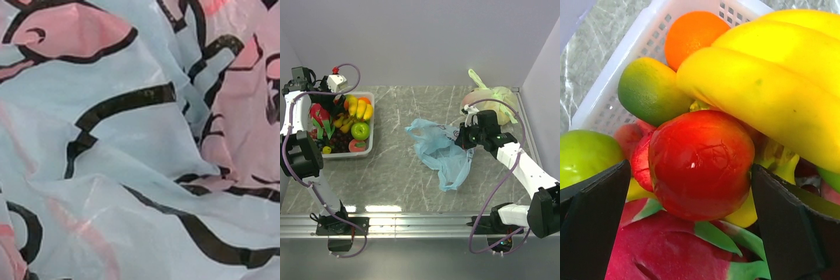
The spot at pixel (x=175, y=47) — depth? about 0.214 meters
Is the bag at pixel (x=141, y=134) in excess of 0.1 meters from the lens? yes
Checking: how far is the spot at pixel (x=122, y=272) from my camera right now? about 0.154 meters
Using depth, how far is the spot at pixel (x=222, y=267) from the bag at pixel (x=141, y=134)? about 0.052 meters
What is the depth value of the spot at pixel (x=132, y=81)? about 0.197 meters
